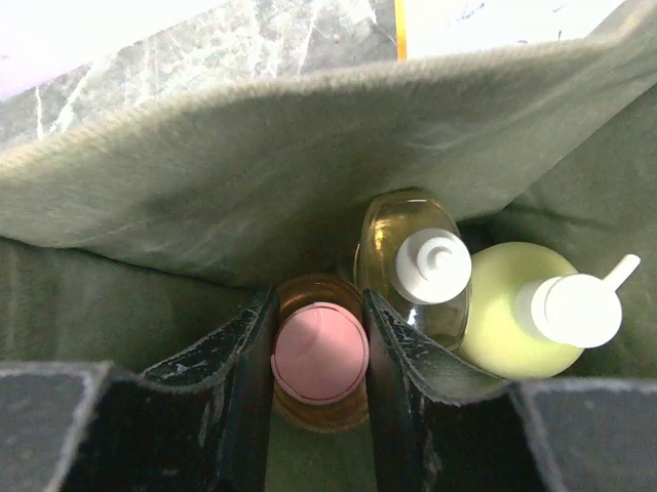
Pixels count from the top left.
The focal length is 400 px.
How far is the surface at column 591, row 129 from me, looking through this camera?
A: 13.2 inches
B: 6.7 inches
C: 9.4 inches
=> B: 6.7 inches
How far is the surface at column 617, row 468 from me, looking through this camera? [inches]
=> 1.2 inches.
How far is the surface at column 411, row 446 from me, looking through this camera?
A: 1.8 inches
B: 2.6 inches
=> B: 2.6 inches
How far is the surface at column 524, row 267 from me, looking through this camera?
A: 15.4 inches
B: 8.1 inches
=> B: 8.1 inches
How far is the surface at column 385, row 15 from me, looking through this camera?
A: 14.9 inches
B: 7.2 inches
=> A: 14.9 inches
How far is the surface at column 22, row 91 from me, looking through this camera?
A: 15.5 inches
B: 7.9 inches
C: 4.0 inches
D: 2.1 inches
=> A: 15.5 inches
How far apart, point to point, are the surface at column 617, row 468 and the surface at column 586, row 202?
A: 4.2 inches
B: 8.3 inches
=> B: 8.3 inches
Find the real distance, not the image one, between the surface at column 22, row 91 and the surface at column 385, row 15.
A: 64.6 inches
B: 14.3 inches
C: 23.7 inches
D: 39.1 inches
=> B: 14.3 inches
